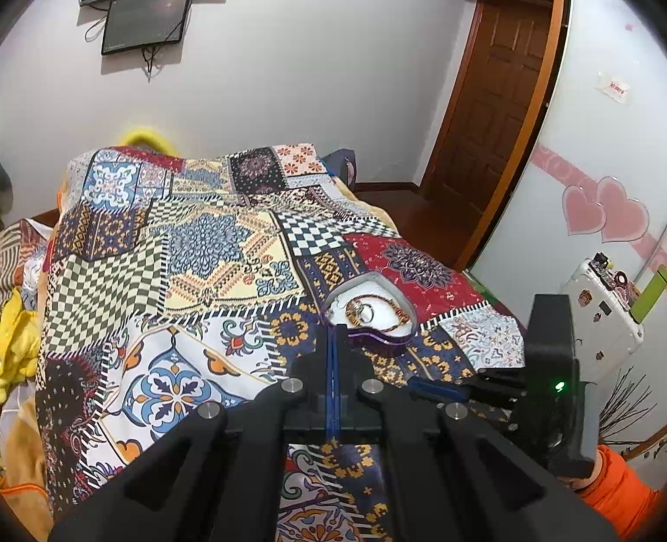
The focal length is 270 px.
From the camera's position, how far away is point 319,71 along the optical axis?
3.870 feet

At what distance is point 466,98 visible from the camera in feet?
4.970

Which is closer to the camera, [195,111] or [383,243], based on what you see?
[383,243]

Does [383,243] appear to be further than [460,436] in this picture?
Yes

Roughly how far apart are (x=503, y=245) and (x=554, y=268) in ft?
0.937

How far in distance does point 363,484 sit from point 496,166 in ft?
6.368

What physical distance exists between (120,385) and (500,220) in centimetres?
137.4

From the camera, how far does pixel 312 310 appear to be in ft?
0.991

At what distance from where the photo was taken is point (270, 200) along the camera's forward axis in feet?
2.085

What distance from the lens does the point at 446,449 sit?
57mm

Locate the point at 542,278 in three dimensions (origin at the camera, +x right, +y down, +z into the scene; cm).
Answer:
(93.2, 4.0, 92.5)

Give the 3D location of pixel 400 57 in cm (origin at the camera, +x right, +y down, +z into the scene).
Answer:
(44.4, -140.1, 130.0)

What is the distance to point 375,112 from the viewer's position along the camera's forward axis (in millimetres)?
1558

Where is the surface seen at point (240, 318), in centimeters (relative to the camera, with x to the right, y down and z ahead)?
(-10.2, 5.2, 27.8)

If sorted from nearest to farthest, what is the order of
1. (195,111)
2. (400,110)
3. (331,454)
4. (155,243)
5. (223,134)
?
(331,454) → (155,243) → (195,111) → (223,134) → (400,110)

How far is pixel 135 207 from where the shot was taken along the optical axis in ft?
1.356

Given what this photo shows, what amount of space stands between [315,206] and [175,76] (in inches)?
41.10

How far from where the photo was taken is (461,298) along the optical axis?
350mm

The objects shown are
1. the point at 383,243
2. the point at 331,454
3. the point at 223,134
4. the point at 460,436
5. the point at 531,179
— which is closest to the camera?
the point at 460,436

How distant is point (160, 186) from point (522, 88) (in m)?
2.000

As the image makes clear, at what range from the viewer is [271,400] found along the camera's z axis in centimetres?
7.4

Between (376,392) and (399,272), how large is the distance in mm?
301

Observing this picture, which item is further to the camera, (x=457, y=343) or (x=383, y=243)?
(x=383, y=243)
